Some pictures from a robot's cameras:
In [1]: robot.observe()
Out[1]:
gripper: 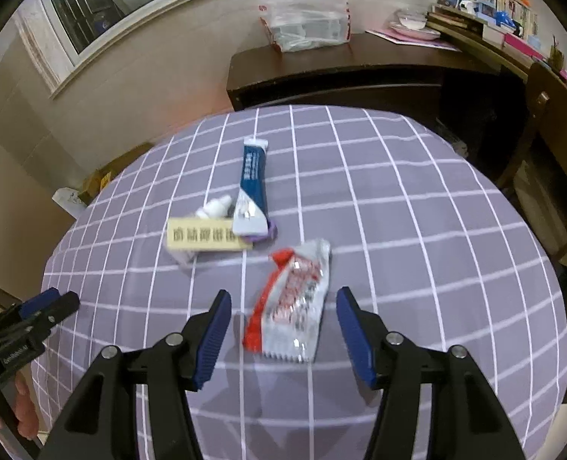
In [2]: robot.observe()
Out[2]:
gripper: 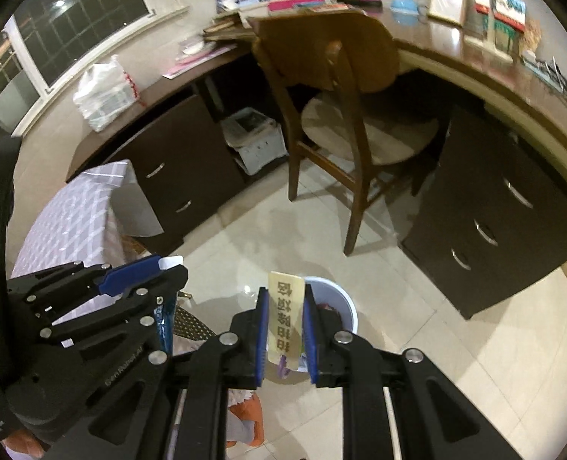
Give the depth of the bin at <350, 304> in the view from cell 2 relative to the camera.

53.8 cm.

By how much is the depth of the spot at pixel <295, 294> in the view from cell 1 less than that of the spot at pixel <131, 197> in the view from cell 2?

34.9 cm.

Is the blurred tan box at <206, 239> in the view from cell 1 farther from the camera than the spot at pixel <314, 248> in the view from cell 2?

Nope.

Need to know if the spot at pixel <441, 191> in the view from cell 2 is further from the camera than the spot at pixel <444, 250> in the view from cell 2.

Nope.

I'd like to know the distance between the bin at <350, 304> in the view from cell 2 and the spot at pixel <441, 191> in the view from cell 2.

37.1 cm.

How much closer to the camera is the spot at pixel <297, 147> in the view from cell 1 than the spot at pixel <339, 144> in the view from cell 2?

43.1 cm.

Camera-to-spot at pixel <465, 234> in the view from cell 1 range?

12.3 cm.

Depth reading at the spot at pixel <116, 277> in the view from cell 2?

12.1 cm.

